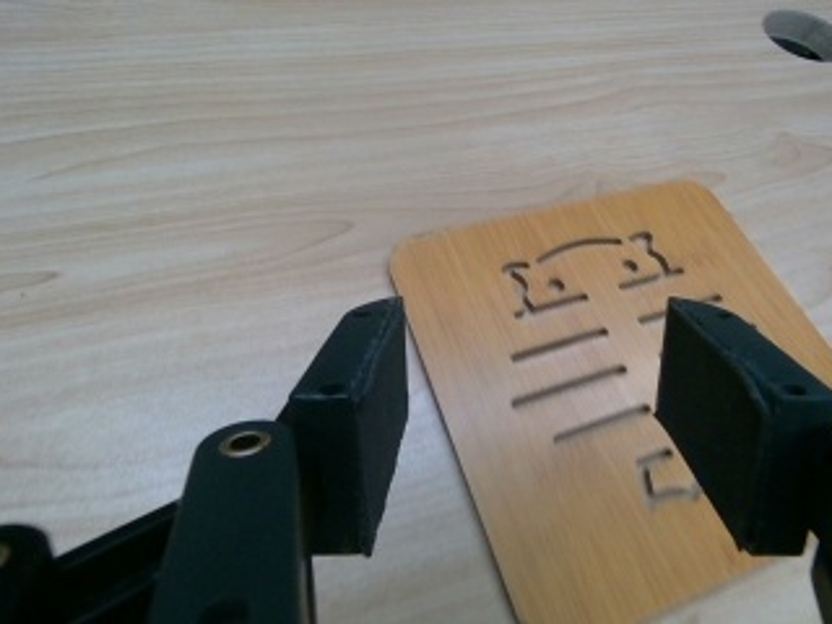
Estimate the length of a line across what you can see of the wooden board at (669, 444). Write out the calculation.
True span ≈ 14.0 cm
Opposite edges: (581, 203), (720, 582)
Span in pixels = √((720 − 581)² + (582 − 203)²) = 404 px
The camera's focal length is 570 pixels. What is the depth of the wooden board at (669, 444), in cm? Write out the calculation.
Distance = focal length × true span ÷ span in pixels = 570 × 14.0 ÷ 404 = 19.8 cm
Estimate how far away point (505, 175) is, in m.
0.234
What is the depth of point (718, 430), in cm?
8.3
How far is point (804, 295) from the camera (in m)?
0.219
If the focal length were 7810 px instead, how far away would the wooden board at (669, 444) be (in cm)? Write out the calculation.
Distance = focal length × true span ÷ span in pixels = 7810 × 14.0 ÷ 404 = 270.6 cm
